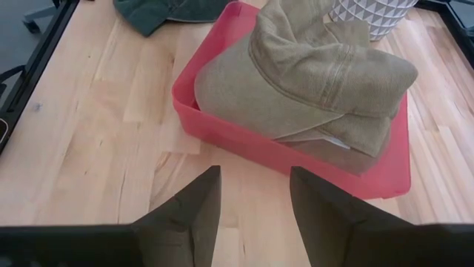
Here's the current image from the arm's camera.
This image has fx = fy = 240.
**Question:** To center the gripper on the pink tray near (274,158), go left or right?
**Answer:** right

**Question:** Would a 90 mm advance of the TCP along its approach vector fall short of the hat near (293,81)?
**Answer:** Yep.

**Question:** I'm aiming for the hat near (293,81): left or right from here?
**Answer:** right

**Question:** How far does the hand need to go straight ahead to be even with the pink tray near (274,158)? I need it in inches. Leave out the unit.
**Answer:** 5.4

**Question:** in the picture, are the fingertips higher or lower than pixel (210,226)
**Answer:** Higher.

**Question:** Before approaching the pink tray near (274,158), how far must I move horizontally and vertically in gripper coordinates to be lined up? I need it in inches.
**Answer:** 1.2 right, then 2.3 down

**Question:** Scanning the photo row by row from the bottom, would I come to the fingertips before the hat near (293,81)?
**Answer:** Yep.

